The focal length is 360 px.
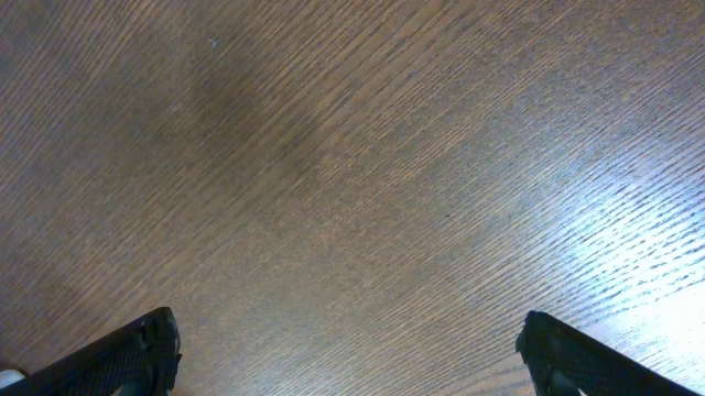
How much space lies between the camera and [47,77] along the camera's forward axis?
181 mm

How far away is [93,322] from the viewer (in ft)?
0.715

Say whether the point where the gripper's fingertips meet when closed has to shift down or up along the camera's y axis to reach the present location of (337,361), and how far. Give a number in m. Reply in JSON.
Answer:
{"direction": "down", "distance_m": 0.061}

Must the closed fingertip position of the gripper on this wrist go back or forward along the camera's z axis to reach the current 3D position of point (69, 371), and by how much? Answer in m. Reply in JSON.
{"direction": "back", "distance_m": 0.034}

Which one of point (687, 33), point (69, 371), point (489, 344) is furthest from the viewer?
point (489, 344)

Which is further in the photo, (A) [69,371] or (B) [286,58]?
(B) [286,58]

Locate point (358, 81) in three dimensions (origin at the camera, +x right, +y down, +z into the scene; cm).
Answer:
(0.4, -5.4, 16.8)

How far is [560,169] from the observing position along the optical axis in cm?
17.0

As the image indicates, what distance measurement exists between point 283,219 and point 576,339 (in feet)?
0.466

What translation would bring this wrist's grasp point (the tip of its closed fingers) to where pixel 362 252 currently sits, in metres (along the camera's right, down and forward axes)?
(0.007, -0.005, 0.095)

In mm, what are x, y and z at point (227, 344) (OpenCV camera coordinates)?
(-73, 89, 212)

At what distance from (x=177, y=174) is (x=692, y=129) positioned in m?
0.248

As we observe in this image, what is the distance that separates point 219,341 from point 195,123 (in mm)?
128

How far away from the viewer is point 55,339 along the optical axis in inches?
8.81

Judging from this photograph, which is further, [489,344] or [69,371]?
[489,344]

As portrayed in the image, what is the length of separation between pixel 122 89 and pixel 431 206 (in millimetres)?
167

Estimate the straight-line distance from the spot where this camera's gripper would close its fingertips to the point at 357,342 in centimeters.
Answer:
11.9

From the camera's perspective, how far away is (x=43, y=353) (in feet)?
0.748

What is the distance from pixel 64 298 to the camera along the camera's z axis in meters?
0.215

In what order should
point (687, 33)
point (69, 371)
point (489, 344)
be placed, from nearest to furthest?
point (69, 371) < point (687, 33) < point (489, 344)

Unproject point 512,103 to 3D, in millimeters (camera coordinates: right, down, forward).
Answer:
(76, -43, 164)

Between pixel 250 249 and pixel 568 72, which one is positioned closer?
pixel 568 72

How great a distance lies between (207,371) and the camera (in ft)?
0.717

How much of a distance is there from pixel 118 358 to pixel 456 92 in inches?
6.18

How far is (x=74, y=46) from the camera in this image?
0.578 feet

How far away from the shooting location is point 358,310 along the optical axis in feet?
0.651

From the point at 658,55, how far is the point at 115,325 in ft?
1.041
